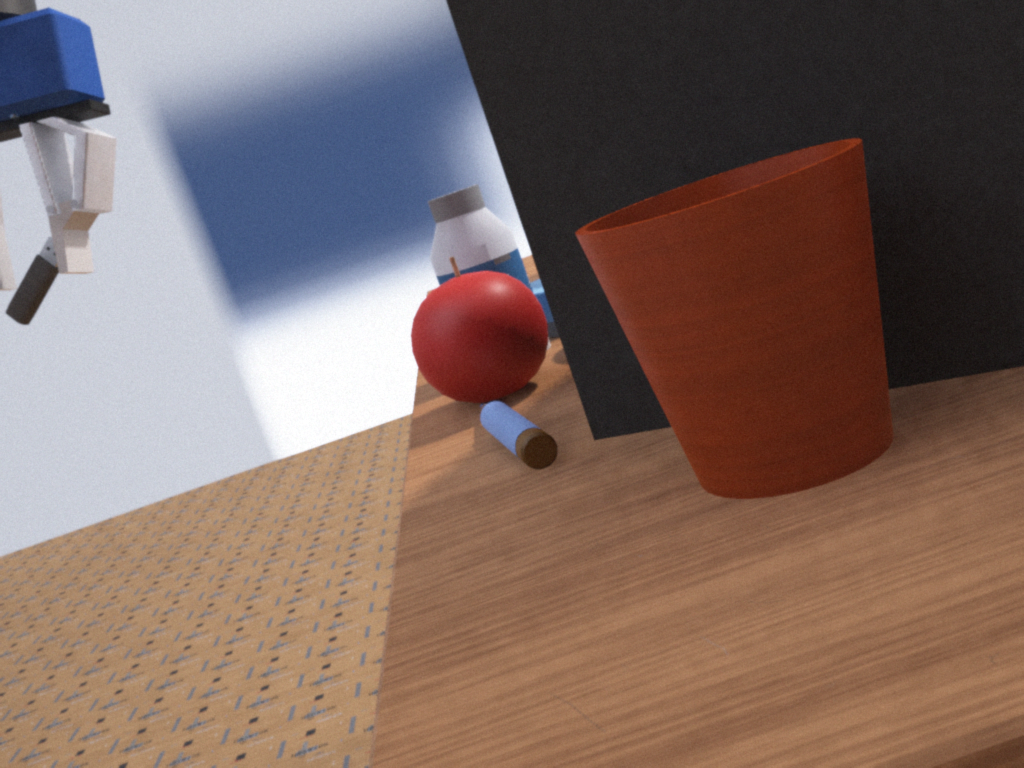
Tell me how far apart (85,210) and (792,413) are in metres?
0.436

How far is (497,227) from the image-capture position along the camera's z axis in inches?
23.10

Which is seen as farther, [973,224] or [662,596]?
[973,224]

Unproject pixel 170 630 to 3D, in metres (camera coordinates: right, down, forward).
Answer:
(-1.029, 0.742, 3.186)

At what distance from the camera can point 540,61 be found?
0.353m

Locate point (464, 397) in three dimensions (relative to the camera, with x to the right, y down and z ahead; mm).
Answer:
(-23, 6, 506)

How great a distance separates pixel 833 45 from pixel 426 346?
24.5 cm

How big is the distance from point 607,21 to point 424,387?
316 millimetres

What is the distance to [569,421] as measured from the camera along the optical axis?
0.432 meters

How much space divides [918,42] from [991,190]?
4.7cm

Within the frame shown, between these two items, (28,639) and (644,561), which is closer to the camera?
(644,561)

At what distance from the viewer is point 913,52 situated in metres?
0.301

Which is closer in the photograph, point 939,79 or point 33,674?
point 939,79

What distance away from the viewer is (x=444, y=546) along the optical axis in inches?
13.20

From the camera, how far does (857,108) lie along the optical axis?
1.027 ft

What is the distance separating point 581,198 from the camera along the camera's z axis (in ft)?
1.192

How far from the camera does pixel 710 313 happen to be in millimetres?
266
